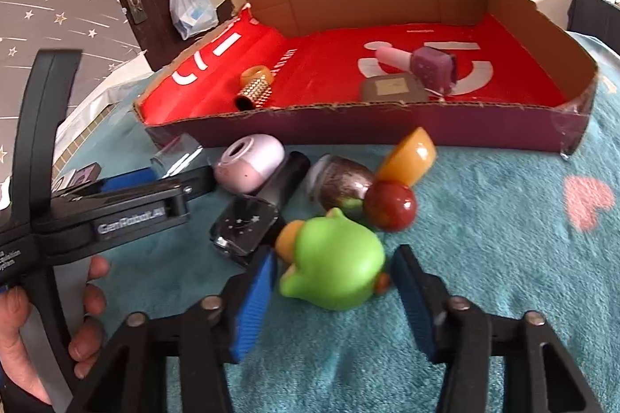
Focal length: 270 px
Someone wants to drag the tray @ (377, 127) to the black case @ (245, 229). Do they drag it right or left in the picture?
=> left
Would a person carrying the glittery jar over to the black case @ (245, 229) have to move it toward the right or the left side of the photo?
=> left
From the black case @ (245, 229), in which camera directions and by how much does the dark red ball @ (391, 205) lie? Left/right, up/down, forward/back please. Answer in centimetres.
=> right: 7.2 cm, up: 1.4 cm and back: 1.1 cm
